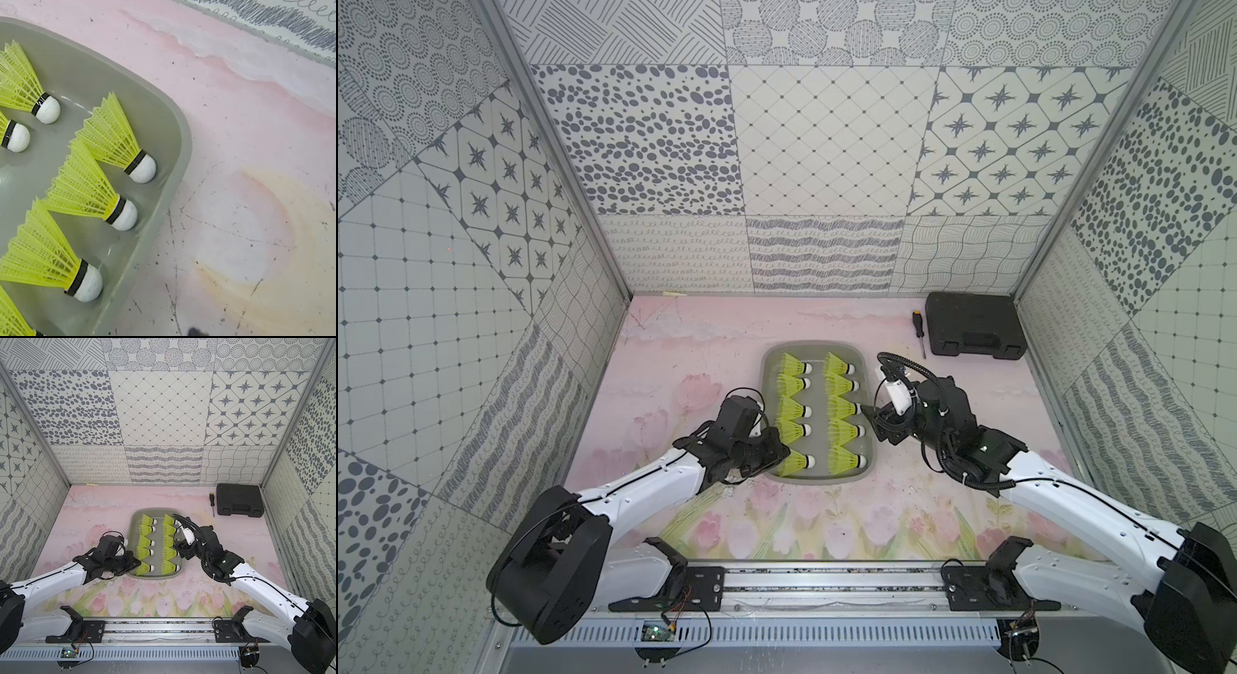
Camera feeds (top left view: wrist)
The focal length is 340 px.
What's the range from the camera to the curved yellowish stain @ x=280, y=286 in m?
Approx. 0.321 m.
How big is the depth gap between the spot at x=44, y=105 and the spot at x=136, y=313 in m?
Approx. 0.042 m.
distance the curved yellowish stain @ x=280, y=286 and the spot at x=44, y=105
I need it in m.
Approx. 0.251 m.
